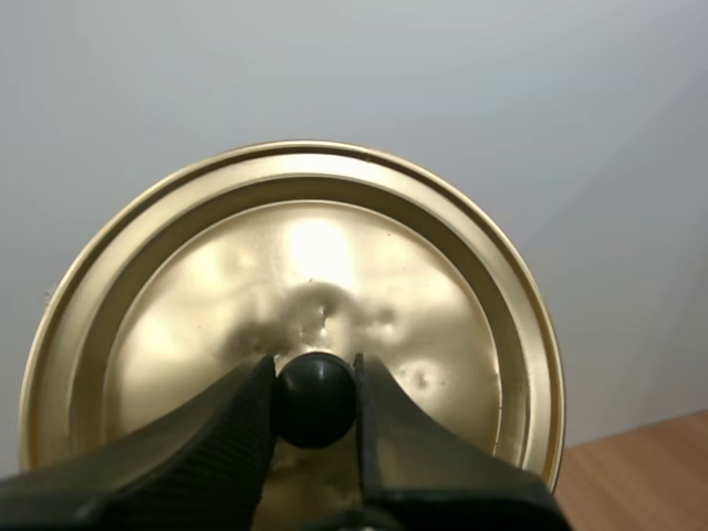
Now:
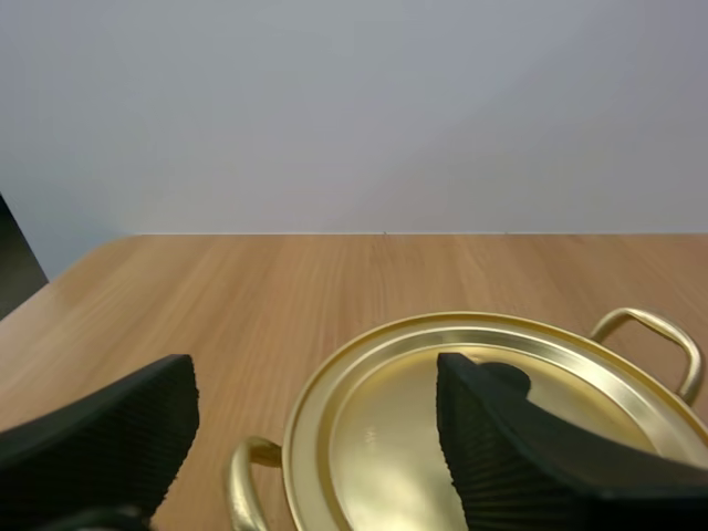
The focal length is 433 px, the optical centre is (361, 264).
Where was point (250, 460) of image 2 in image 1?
out of view
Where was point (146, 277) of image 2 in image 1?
out of view
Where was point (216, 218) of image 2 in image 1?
out of view
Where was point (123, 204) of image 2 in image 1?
out of view
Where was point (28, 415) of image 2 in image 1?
out of view
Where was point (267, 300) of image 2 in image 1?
out of view
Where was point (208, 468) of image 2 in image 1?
out of view
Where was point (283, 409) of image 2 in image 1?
out of view
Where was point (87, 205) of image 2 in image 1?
out of view
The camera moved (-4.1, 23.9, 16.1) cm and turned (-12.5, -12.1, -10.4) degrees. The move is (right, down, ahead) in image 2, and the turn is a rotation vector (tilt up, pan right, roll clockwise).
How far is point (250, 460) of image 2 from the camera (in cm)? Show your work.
Same point in image 1: out of view, so can't triangulate
Estimated depth ≈ 16.1 cm
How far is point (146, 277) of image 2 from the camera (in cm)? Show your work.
Same point in image 1: out of view, so can't triangulate
Estimated depth ≈ 43.4 cm
